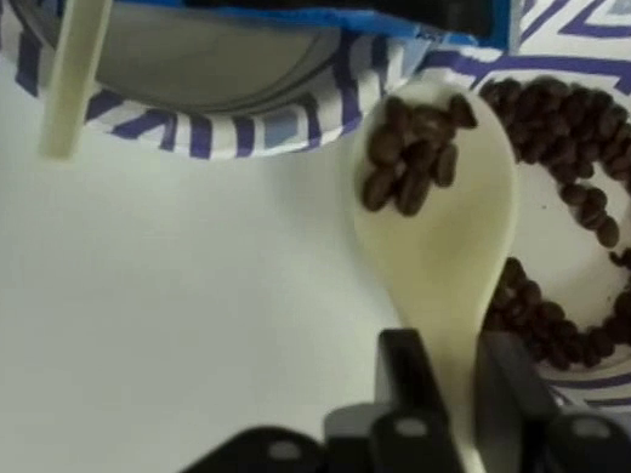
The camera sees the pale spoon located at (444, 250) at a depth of 184 millimeters.
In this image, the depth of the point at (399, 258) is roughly 183 millimeters.
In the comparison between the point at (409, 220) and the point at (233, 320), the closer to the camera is the point at (409, 220).
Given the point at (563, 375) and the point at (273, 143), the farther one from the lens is the point at (563, 375).
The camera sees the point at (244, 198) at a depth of 269 millimeters.
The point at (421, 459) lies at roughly 118 millimeters from the camera.
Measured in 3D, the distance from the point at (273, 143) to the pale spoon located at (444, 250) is 68 millimeters.
